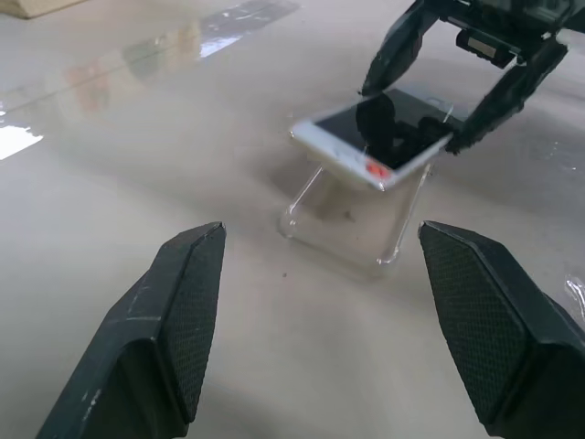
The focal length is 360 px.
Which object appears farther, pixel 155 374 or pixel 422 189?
pixel 422 189

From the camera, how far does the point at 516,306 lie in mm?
62

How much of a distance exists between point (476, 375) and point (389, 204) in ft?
0.443

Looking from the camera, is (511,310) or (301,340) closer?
(511,310)

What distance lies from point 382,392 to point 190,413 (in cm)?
7.5

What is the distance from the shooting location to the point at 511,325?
0.062 metres

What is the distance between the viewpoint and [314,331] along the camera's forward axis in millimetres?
138

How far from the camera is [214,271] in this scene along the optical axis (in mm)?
93

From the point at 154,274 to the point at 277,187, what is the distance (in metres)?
0.131

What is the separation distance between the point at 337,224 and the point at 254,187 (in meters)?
0.048

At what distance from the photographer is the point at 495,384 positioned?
66 mm

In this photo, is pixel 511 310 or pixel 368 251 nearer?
pixel 511 310

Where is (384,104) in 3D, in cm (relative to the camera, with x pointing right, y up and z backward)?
(5.5, 7.0, -21.6)

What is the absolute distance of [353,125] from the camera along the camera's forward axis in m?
0.190

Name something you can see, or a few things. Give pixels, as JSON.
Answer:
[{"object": "clear plastic phone case", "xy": [353, 224]}]

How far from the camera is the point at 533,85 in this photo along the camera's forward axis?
0.182 m

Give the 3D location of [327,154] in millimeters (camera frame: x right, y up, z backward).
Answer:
(16, 31, -166)

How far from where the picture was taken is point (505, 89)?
183 mm
